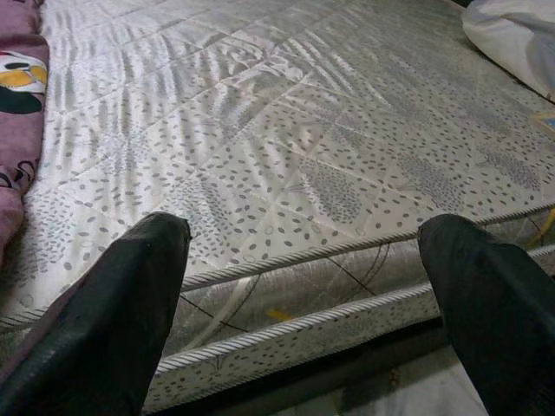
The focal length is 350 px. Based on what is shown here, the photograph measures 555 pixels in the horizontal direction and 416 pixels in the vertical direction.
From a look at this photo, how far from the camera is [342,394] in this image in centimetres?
66.9

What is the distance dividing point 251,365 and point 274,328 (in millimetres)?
66

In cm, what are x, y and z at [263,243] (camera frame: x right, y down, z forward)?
(-1.5, 3.8, 34.8)

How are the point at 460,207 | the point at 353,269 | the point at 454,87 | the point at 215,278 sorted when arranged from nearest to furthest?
the point at 215,278, the point at 353,269, the point at 460,207, the point at 454,87

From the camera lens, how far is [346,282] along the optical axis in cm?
36.5

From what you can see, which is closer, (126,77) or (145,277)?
(145,277)

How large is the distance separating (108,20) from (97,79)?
22.5cm

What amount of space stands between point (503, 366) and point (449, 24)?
1.203m

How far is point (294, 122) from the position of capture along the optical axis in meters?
0.509

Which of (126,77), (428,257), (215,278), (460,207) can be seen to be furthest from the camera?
(126,77)

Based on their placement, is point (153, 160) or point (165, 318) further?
point (153, 160)

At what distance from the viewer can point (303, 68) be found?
643 mm

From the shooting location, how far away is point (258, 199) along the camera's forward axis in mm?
388

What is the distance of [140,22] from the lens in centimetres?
67.1

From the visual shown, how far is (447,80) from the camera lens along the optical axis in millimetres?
726

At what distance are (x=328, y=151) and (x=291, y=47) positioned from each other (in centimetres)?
34.1

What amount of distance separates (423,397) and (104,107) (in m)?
0.757

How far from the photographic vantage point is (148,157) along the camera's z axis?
40.7 cm

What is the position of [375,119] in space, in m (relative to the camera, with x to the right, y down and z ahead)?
(0.151, -0.133, 0.554)

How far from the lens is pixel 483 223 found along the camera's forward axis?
1.388 ft

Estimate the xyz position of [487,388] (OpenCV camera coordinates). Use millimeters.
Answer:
(43, 38, 73)

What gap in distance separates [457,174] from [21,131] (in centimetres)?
53.6

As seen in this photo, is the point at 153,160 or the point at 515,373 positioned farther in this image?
the point at 153,160
